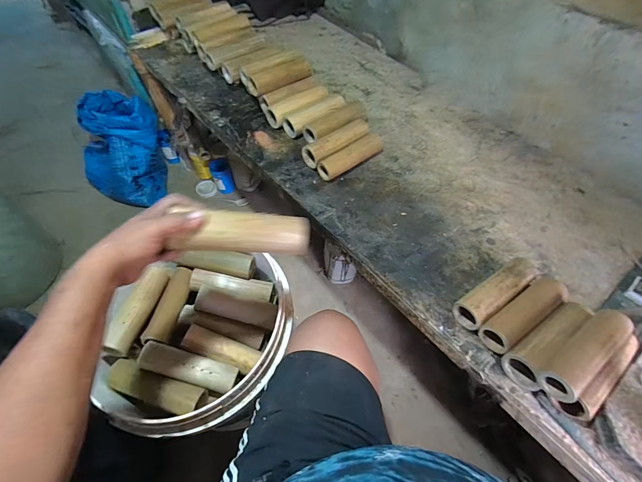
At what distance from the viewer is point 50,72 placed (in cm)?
185.1

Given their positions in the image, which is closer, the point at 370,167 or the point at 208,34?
the point at 370,167

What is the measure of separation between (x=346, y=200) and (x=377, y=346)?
1.859ft

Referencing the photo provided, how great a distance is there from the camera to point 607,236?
2.354ft

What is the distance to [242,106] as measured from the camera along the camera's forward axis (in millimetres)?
906

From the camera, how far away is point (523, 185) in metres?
0.80

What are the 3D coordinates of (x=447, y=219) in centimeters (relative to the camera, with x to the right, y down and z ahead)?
(28.3, -4.8, 70.5)

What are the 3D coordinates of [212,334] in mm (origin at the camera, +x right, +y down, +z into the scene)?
(-217, 187, 630)

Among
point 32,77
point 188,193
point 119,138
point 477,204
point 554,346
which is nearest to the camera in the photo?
point 554,346

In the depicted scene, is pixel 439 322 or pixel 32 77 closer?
pixel 439 322

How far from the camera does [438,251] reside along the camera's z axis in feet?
2.15

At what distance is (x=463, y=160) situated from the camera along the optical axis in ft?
2.70

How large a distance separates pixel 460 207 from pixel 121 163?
49.64 inches

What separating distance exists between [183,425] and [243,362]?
145mm

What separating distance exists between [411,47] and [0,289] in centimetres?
158.0

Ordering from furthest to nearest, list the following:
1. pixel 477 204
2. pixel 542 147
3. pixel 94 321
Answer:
pixel 542 147 > pixel 477 204 > pixel 94 321

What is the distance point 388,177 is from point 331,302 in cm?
55.3

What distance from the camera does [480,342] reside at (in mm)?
544

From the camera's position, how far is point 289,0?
121.0 cm

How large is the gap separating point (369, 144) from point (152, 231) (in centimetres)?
55.8

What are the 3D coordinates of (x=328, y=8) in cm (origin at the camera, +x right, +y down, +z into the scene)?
(2.9, -89.7, 121.7)

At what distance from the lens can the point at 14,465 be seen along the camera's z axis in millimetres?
238

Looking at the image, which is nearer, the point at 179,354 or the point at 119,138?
the point at 179,354
